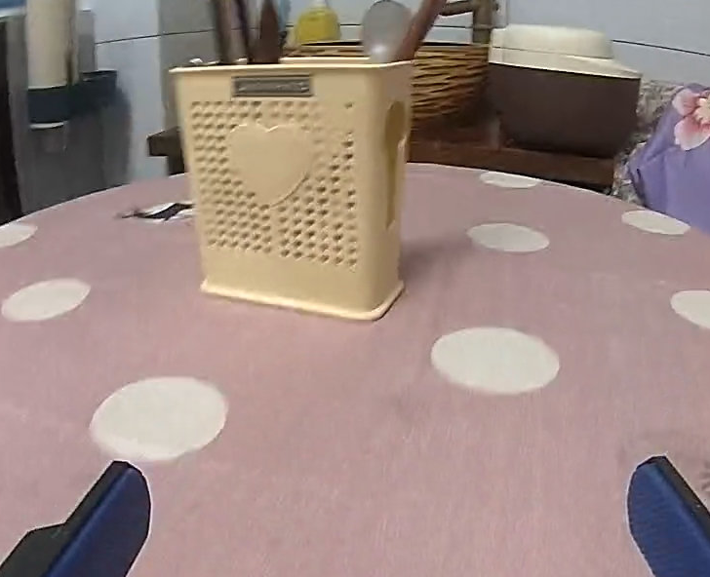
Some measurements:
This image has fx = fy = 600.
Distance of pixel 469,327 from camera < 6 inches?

no

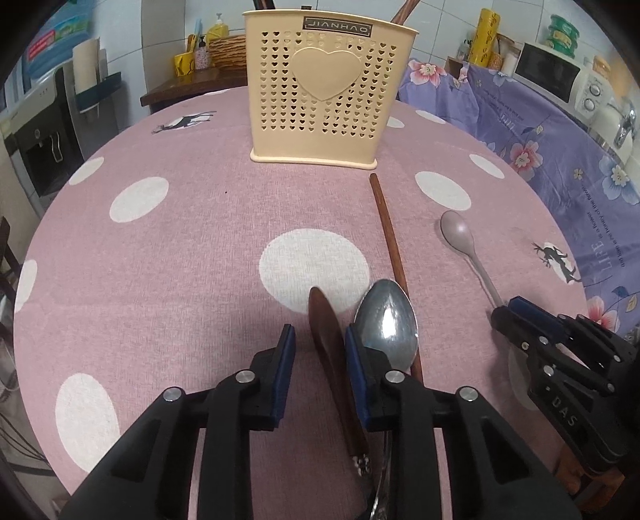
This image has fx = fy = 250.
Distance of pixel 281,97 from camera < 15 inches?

yes

